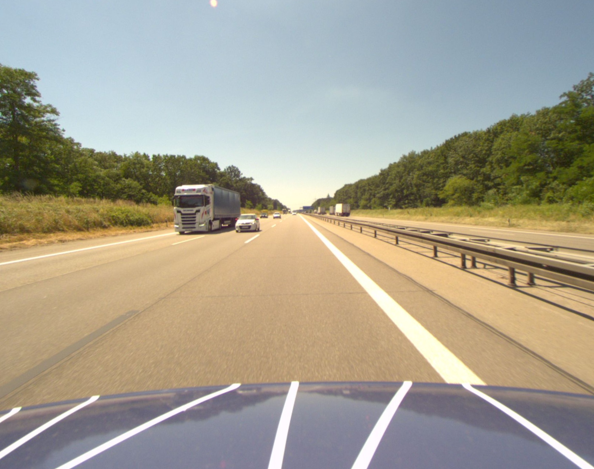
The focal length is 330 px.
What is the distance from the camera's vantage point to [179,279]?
28.3 ft

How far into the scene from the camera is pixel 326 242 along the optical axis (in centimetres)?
1665

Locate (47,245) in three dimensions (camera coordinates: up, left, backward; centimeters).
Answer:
(-57, 1419, -1883)

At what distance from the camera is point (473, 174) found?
71.6 metres

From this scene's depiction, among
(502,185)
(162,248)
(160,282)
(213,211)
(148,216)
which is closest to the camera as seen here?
(160,282)

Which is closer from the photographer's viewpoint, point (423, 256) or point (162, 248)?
point (423, 256)

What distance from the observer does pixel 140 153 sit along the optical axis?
70393 mm

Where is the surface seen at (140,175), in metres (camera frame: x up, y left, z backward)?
(12.29, 32.60, -68.18)

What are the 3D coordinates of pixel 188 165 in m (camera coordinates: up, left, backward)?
(15.61, 24.63, -74.12)

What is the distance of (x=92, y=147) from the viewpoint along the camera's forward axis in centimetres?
6864

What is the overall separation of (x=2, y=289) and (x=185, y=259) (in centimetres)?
513

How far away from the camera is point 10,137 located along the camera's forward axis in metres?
30.2

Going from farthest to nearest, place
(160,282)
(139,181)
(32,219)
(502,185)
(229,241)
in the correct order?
(139,181) → (502,185) → (32,219) → (229,241) → (160,282)

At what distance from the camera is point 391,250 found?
42.3 ft

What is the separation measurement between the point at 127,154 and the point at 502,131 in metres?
75.9

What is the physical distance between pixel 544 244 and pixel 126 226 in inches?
1232

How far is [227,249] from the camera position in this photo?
14832 millimetres

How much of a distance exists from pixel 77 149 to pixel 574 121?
2943 inches

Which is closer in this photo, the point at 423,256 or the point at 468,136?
the point at 423,256

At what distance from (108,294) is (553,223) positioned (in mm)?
37346

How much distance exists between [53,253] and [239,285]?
1267cm

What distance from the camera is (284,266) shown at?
9915 mm

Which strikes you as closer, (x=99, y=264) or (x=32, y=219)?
(x=99, y=264)
